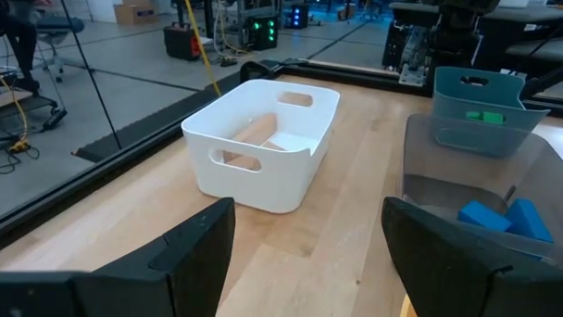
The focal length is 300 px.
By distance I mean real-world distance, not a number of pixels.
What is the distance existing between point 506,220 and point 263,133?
0.30 m

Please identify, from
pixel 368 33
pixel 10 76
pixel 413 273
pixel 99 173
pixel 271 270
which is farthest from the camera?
pixel 368 33

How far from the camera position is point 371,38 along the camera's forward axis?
515.5cm

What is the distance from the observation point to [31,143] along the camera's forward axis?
2.16 meters

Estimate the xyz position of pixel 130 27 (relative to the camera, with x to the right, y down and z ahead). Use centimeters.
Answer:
(-280.9, -242.9, 555.1)

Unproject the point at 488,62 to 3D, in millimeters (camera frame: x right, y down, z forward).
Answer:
(621, -287, 900)

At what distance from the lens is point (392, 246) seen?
0.324ft

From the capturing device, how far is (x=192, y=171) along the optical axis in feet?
1.25

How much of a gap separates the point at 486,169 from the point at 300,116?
248 mm

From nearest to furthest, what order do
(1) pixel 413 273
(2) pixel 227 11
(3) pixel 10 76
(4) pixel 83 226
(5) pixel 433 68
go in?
(1) pixel 413 273
(4) pixel 83 226
(5) pixel 433 68
(3) pixel 10 76
(2) pixel 227 11

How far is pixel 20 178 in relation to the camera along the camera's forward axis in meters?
1.79

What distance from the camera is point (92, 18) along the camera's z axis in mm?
5507

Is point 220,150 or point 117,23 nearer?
point 220,150

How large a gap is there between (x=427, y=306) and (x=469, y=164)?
13.52 inches

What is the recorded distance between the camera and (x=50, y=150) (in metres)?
2.08

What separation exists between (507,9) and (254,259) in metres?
1.13

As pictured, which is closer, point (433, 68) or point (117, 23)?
point (433, 68)

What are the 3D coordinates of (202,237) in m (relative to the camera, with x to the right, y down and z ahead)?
(-0.020, 0.020, 0.075)

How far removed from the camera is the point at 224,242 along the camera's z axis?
0.09m

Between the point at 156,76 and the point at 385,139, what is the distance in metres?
3.64

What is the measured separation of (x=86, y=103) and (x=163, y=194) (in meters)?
3.07

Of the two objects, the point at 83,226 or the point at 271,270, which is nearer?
the point at 271,270

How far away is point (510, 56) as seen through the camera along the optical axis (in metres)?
0.86
